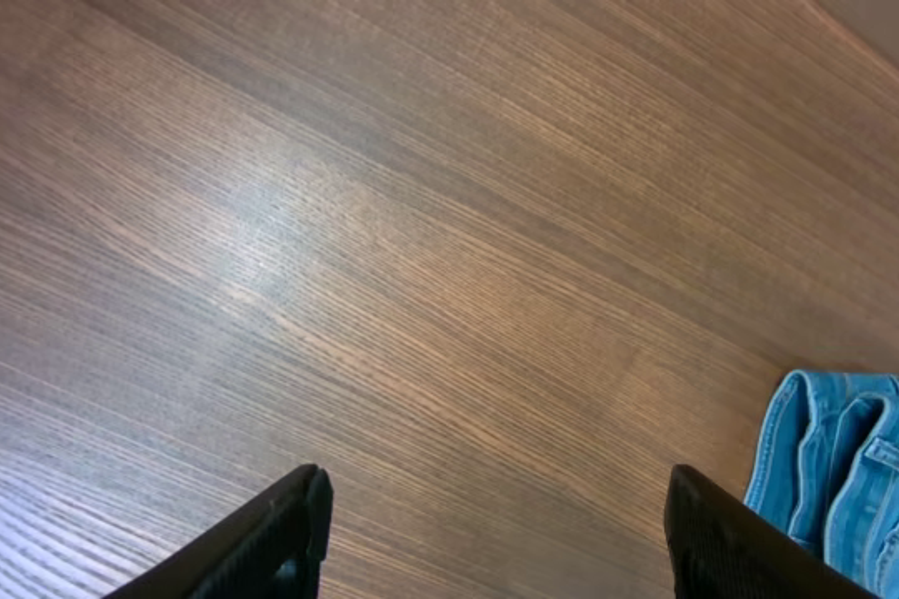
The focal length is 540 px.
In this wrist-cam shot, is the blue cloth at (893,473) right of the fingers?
yes
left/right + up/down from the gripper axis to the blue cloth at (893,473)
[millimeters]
right 268 mm, then down 194 mm
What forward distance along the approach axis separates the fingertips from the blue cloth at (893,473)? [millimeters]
206 mm
